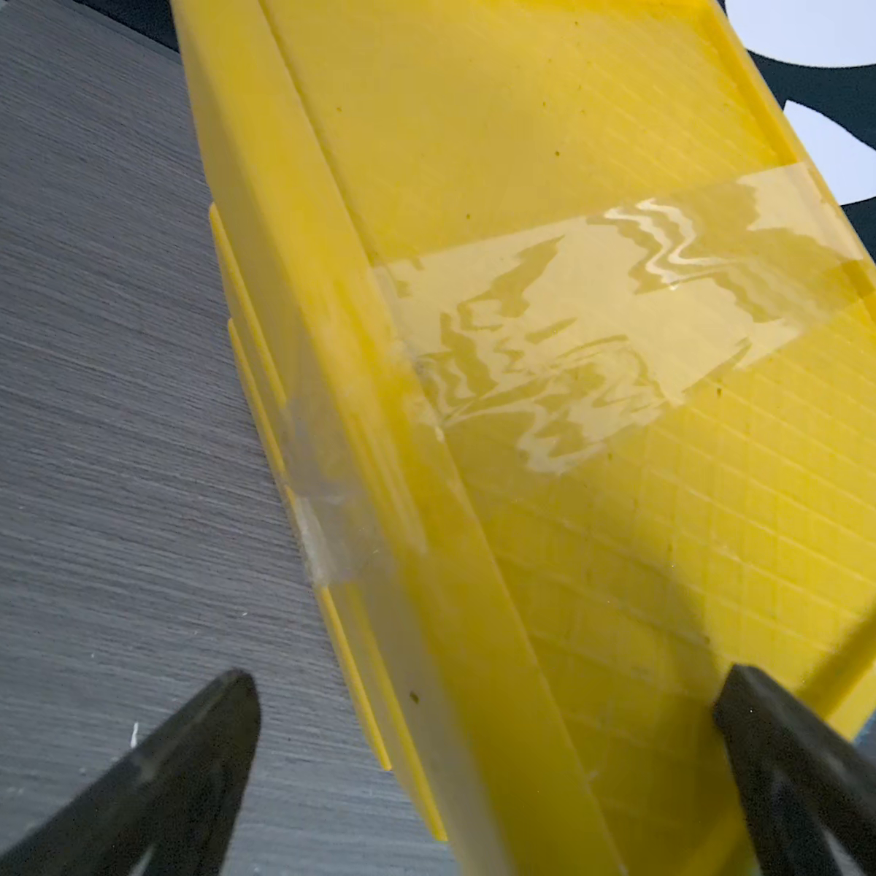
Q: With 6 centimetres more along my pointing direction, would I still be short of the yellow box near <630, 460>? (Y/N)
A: N
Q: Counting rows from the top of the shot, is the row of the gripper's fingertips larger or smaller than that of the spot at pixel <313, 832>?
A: The row number is smaller for the gripper's fingertips.
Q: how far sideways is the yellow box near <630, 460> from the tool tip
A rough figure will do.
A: The sideways correction needed to align the end effector with the yellow box near <630, 460> is 3 centimetres right.
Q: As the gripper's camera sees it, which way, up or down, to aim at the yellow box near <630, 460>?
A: Pointing the TCP at the yellow box near <630, 460> means moving it in the image up.
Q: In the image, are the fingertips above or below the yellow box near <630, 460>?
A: In the image, the fingertips are below the yellow box near <630, 460>.
